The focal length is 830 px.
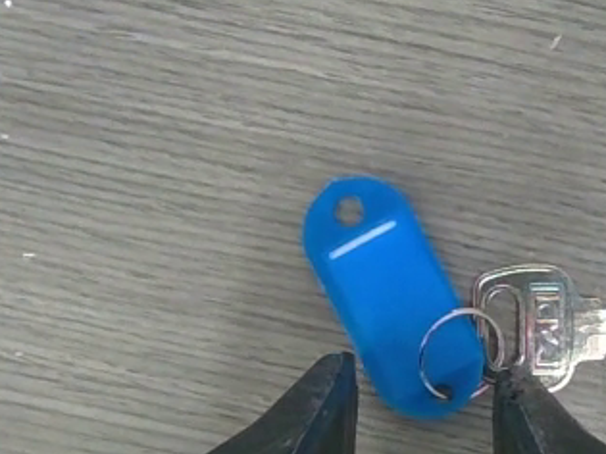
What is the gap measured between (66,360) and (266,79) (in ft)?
0.219

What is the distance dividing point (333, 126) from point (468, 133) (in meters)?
0.026

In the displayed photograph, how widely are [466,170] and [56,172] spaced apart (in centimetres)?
7.9

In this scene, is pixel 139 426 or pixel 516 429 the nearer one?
pixel 516 429

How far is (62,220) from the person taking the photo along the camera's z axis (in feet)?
0.559

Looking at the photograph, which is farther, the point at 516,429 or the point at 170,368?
the point at 170,368

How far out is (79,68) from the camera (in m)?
0.172

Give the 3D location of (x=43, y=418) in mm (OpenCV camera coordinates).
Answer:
(-49, 37, 169)

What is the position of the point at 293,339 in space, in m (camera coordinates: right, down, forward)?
(-0.001, 0.022, 0.163)

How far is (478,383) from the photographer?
0.503 feet

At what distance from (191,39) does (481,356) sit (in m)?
0.083

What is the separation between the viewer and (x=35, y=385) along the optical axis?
0.169 metres

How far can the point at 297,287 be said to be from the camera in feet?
0.537

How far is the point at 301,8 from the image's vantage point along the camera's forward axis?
167mm

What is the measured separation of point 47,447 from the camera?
0.552ft

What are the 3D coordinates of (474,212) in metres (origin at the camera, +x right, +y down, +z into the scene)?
(0.034, -0.003, 0.160)

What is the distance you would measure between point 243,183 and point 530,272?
58 mm

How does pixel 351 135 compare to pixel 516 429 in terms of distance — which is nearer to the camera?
pixel 516 429

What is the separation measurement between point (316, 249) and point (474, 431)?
47 millimetres

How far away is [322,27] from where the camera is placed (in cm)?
16.6

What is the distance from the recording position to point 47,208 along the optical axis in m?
0.171
